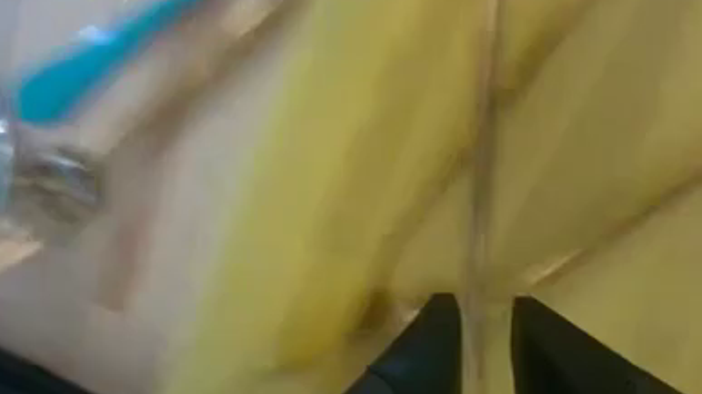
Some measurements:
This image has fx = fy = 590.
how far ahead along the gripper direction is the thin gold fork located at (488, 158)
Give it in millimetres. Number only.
96
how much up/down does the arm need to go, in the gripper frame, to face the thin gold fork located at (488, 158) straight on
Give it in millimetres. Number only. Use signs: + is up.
+7
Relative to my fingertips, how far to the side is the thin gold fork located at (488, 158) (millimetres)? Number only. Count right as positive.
+8
